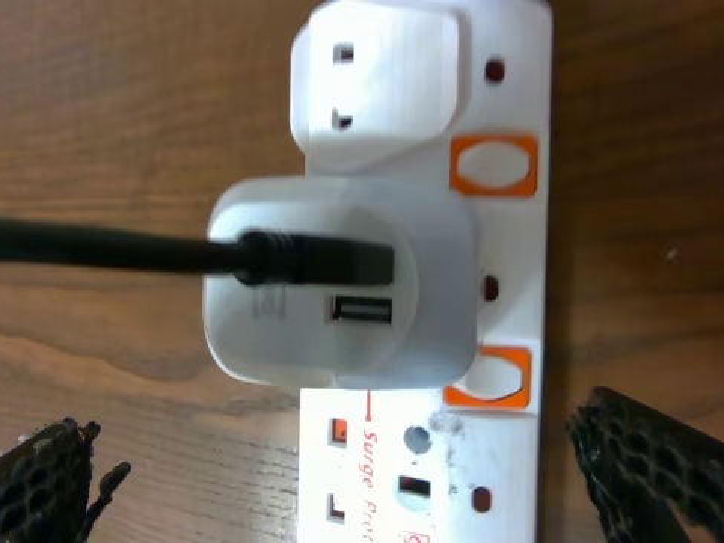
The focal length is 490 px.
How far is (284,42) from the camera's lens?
175 millimetres

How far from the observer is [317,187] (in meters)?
0.110

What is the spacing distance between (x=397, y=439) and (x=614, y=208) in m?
0.087

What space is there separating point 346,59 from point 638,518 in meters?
0.123

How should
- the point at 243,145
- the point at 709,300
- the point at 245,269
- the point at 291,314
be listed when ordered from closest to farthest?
the point at 245,269 → the point at 291,314 → the point at 709,300 → the point at 243,145

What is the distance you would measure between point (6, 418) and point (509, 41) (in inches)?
10.74

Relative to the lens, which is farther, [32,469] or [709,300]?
[709,300]

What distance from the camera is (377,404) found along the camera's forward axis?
136 mm

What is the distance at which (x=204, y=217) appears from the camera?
187 mm

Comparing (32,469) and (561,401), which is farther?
(561,401)

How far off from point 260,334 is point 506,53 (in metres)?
0.093

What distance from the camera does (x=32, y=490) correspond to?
7.5cm

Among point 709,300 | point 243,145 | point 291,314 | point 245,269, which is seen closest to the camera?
point 245,269

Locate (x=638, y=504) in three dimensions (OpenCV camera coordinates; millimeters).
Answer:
(39, 33, 73)

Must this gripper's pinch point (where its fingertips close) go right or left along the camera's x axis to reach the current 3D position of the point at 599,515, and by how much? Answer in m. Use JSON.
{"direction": "right", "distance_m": 0.049}

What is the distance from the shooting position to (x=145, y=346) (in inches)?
7.79

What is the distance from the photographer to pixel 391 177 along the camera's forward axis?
13.2 cm

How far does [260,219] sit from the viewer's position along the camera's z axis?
0.111 m

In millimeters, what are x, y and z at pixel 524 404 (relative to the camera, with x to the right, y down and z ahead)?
(41, 34, 130)

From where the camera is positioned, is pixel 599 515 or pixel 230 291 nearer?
pixel 599 515

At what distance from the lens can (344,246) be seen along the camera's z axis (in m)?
0.080

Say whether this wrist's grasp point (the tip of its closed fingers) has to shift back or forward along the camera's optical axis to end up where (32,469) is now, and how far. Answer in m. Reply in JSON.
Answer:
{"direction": "back", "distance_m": 0.020}

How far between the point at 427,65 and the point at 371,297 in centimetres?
6.4

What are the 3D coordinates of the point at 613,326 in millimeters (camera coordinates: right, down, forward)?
(68, 15, 141)

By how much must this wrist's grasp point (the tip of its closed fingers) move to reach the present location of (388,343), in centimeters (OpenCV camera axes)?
(1.5, -2.0, 0.7)

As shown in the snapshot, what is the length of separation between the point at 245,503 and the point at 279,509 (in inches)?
0.60

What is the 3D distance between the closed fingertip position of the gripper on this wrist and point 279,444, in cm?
9.0
